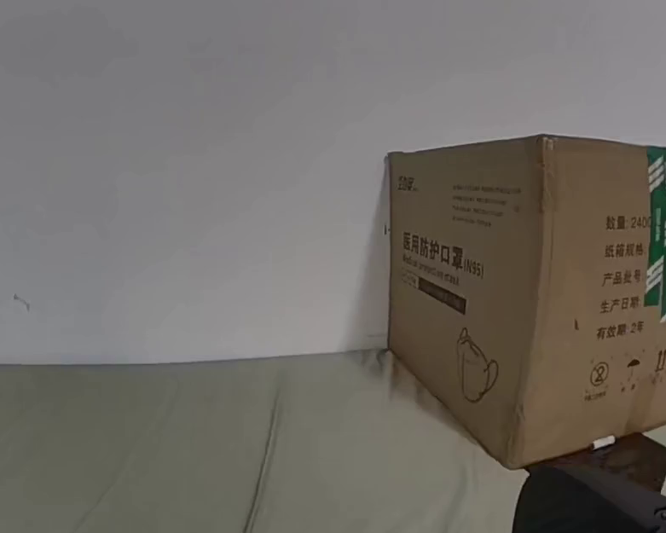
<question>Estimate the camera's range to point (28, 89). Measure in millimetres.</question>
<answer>927</answer>
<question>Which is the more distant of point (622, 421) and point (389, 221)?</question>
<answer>point (389, 221)</answer>
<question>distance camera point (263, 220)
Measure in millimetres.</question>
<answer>1130</answer>
